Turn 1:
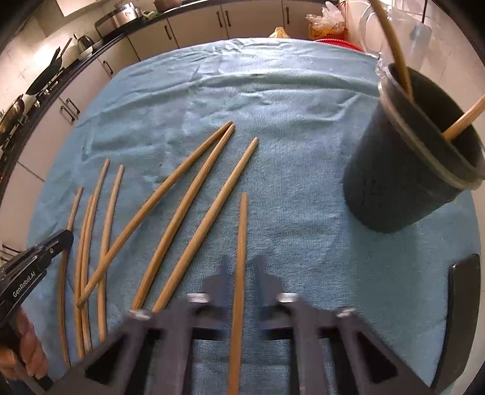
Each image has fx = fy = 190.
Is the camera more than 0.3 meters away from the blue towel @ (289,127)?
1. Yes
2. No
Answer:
2. No
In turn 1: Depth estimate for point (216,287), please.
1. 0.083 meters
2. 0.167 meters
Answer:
1. 0.083 meters
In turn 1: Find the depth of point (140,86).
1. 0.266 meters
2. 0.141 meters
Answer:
1. 0.266 meters
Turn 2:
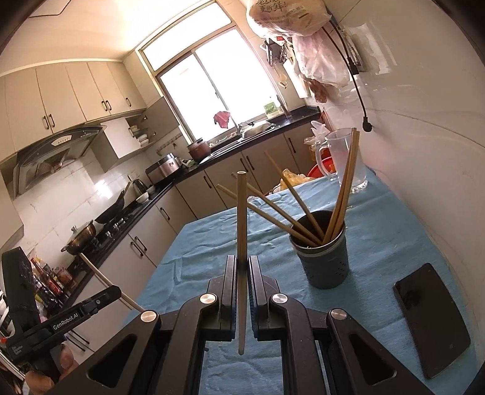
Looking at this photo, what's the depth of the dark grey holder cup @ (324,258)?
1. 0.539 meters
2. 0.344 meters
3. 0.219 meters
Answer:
3. 0.219 meters
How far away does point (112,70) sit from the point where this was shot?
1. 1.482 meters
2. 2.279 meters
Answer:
1. 1.482 meters
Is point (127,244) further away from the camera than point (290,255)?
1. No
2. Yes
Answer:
2. Yes
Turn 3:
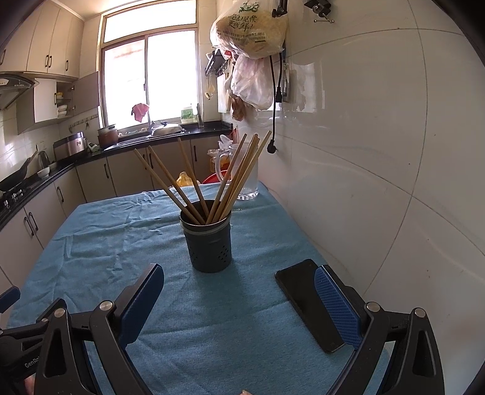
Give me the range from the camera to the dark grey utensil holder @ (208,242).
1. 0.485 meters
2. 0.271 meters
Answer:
2. 0.271 meters
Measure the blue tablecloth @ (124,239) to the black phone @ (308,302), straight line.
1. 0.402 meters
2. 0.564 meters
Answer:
1. 0.402 meters
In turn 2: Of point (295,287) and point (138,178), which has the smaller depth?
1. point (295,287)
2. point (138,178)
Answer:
1. point (295,287)
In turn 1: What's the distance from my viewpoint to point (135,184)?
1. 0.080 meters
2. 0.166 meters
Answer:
2. 0.166 meters
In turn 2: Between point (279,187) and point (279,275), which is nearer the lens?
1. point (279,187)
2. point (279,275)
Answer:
2. point (279,275)
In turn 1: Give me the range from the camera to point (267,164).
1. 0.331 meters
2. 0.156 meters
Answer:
2. 0.156 meters
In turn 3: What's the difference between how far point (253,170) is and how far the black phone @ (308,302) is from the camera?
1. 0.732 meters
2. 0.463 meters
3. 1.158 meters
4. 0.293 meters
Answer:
4. 0.293 meters
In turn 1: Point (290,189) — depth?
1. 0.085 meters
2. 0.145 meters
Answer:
2. 0.145 meters
